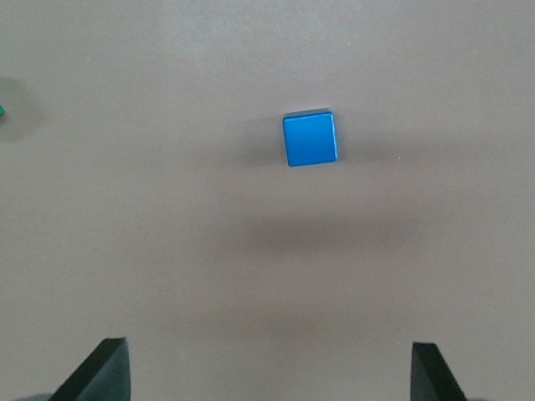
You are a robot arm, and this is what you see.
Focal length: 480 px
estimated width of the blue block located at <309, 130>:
0.050 m
